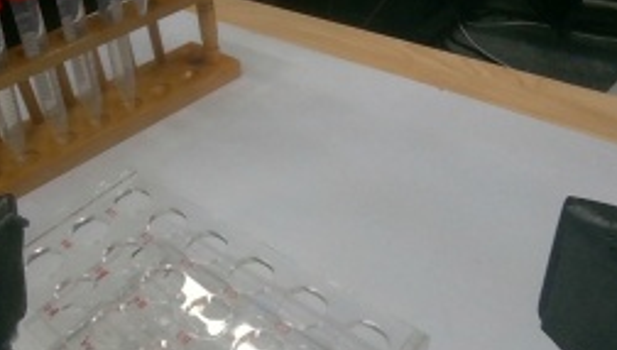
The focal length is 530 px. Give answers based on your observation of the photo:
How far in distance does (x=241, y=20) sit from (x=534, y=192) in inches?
15.29

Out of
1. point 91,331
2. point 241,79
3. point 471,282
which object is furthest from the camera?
point 241,79

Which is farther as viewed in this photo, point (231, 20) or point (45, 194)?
point (231, 20)

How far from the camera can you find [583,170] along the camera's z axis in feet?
1.168

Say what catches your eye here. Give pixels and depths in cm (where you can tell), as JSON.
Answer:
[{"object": "wooden tube rack", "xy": [79, 126], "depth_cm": 38.2}, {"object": "clear well plate", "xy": [224, 343]}]

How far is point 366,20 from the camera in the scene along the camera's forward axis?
1665mm

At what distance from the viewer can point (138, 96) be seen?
1.358ft

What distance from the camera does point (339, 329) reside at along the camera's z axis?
7.13 inches

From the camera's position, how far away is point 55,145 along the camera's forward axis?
364mm

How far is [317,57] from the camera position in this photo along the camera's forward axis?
48.6cm

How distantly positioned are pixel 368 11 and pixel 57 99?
4.594 feet

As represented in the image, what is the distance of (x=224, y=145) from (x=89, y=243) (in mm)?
183

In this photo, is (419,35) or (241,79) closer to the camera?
(241,79)

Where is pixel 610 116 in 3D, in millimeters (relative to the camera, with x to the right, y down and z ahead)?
(224, -44, 439)

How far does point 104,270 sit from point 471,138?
27.2 centimetres

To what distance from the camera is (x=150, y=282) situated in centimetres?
19.6

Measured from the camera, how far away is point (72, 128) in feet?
1.247

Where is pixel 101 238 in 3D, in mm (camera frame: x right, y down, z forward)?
(-87, 27, 213)
